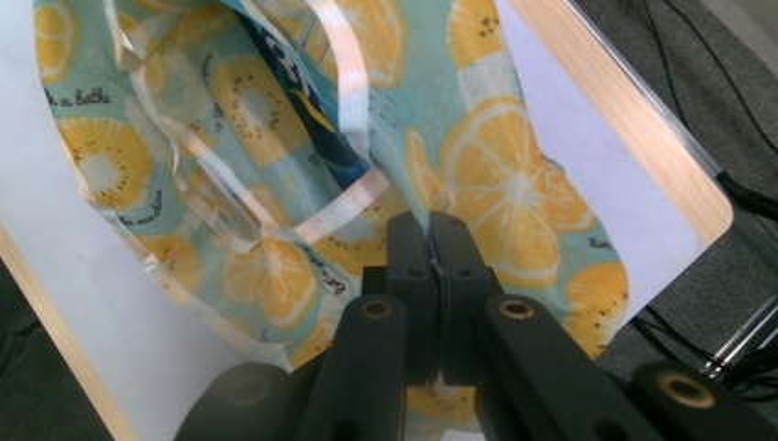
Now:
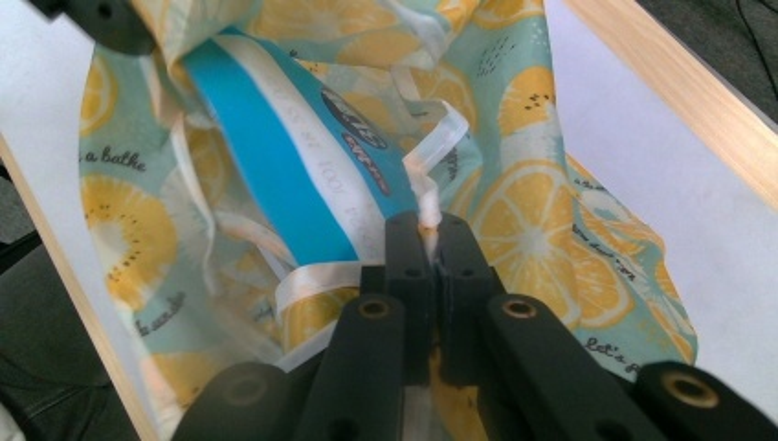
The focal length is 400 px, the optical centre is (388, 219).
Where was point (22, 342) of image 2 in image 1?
out of view
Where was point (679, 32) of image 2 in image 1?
[596, 19]
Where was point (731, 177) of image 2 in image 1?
[606, 128]
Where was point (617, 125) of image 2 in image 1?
[519, 80]
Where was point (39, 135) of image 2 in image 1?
out of view
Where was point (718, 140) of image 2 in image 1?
[598, 98]
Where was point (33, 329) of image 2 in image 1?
out of view
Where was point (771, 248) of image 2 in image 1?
[630, 187]
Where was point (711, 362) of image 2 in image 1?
hidden
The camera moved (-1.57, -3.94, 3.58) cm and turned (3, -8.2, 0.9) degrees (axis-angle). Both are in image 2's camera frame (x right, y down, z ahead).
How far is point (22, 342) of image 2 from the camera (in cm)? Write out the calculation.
Same point in image 1: out of view, so can't triangulate
Depth by eye ≈ 43.3 cm
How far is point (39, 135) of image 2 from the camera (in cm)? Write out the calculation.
Same point in image 1: out of view, so can't triangulate
Depth by eye ≈ 37.1 cm
